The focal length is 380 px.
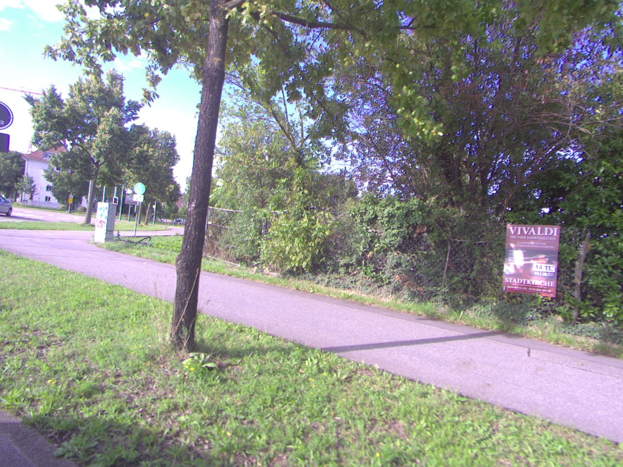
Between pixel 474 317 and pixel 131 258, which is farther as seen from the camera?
pixel 131 258

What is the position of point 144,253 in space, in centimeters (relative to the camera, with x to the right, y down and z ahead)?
(-535, 63, 1274)

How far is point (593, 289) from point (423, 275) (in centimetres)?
292

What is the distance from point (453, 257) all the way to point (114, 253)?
1047 cm

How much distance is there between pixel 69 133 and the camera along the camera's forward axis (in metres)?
24.5

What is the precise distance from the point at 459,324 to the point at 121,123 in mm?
24693

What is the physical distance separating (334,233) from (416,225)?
84.7 inches

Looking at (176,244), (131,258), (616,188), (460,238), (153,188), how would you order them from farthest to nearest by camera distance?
(153,188) → (176,244) → (131,258) → (460,238) → (616,188)

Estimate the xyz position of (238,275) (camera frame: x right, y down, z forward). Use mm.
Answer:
(-1824, 1040, 9850)

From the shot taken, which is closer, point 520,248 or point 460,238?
point 520,248

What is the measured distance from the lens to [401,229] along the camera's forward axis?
8.00 meters

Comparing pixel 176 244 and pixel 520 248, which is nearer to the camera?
pixel 520 248

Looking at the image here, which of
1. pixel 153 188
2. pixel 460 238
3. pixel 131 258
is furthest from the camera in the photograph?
pixel 153 188

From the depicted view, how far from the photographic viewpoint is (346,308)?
7.09 metres

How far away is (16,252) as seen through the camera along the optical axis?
405 inches

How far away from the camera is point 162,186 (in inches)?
1431

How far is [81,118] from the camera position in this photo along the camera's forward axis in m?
24.5

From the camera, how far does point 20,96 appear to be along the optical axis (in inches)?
928

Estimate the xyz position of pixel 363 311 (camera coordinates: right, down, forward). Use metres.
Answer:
(0.95, 1.37, 6.93)

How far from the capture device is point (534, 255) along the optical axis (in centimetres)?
647

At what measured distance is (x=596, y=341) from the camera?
5.75 meters

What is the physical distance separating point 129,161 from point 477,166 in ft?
75.8

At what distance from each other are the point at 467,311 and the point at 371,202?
9.78 feet
